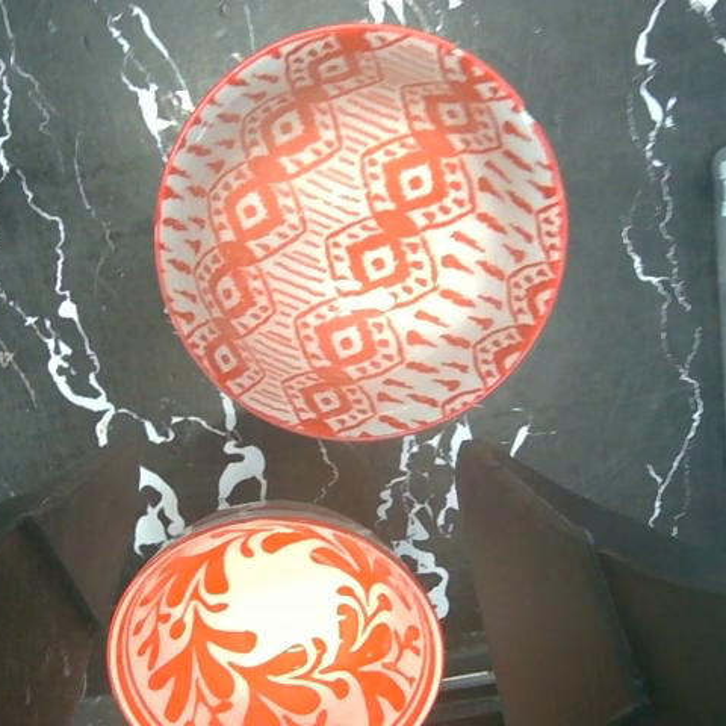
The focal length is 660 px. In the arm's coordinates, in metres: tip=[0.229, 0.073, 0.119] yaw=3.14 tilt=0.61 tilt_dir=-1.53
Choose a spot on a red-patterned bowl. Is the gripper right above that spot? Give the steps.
Red-patterned bowl: at (363, 204)
Going straight down, the gripper lands at: (284, 370)
Error right in the picture ≈ 0.027 m
Error up in the picture ≈ 0.052 m
Picture right, in the arm's axes = (cos(yaw), sin(yaw)) = (cos(3.14), sin(3.14)) = (-1.000, 0.002)
Picture up, in the arm's axes = (-sin(yaw), cos(yaw)) = (-0.002, -1.000)
Move = error right × picture right + error up × picture up = 0.027 × (-1.000, 0.002) + 0.052 × (-0.002, -1.000) = (-0.027, -0.052) m
Goal = tip + move = (0.229, 0.073) + (-0.027, -0.052) = (0.202, 0.021) m
Distance to move = √((-0.027)² + (-0.052)²) = 0.059 m
Lined up (within 0.02 m)? 0.059 ≥ 0.02, so no
